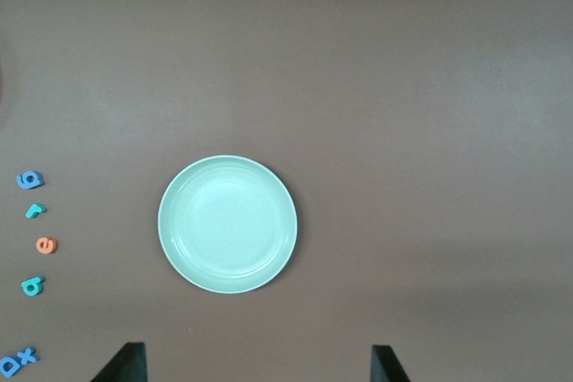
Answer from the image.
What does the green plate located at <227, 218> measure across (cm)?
Somewhere near 19.8 centimeters.
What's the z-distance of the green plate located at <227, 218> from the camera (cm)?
It's roughly 56.4 centimeters from the lens.
